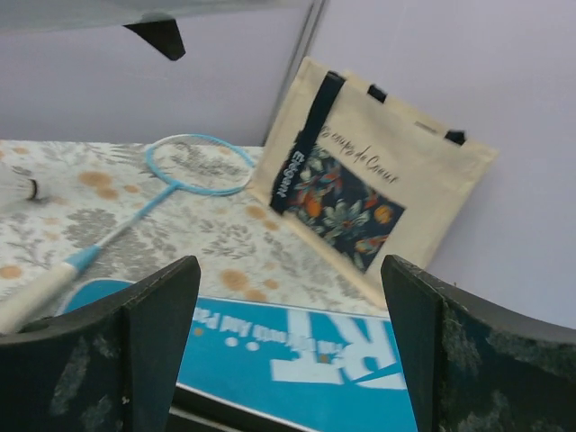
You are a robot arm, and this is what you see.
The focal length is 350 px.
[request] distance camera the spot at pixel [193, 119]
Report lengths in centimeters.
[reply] 78.2 cm.
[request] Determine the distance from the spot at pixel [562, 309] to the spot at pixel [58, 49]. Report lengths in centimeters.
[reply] 88.4 cm.
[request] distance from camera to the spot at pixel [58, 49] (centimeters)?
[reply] 56.3 cm.
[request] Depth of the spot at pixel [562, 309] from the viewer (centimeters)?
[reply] 52.3 cm.
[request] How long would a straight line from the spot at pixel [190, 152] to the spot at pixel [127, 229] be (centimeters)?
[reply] 28.0 cm.
